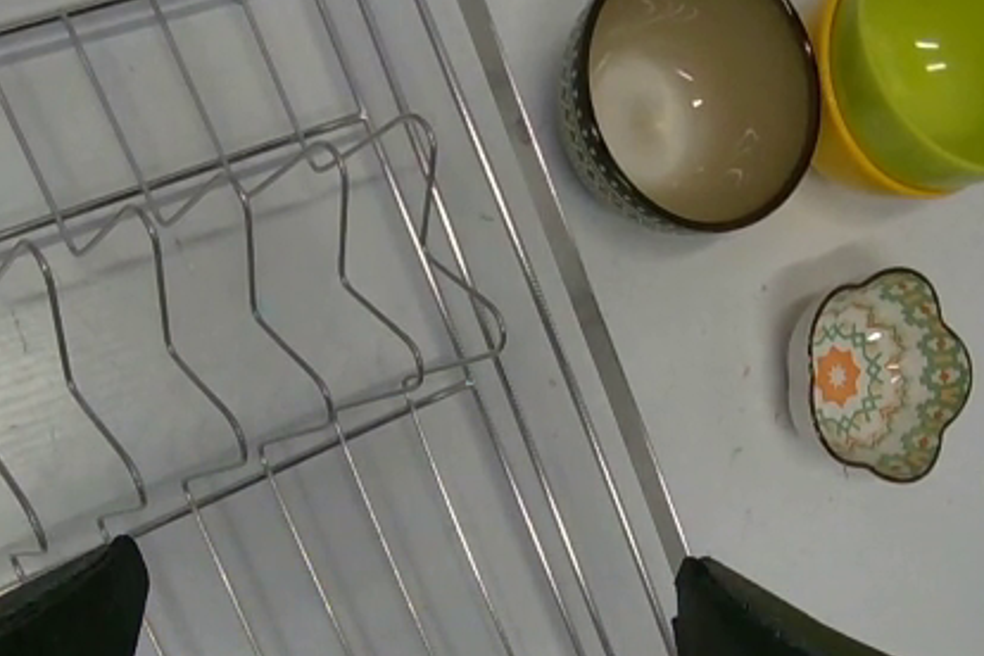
1. which way does the brown bowl seen at (690,82) need to move to get to the orange bowl seen at (852,143)? left or right?
right
2. Which side is the lime-green bowl seen at (947,41) on compared to the brown bowl seen at (690,82) in the image, right or left?
right
3. For a robot that picked up the brown bowl seen at (690,82), which way would it carry it to reach the scalloped patterned bowl seen at (890,374), left or right in the frame?
right
4. The scalloped patterned bowl seen at (890,374) remains still. In the picture, must the orange bowl seen at (852,143) travel down or up to get to it?
down
5. With respect to the lime-green bowl seen at (947,41), does the scalloped patterned bowl seen at (890,374) appear down or up in the frame?
down
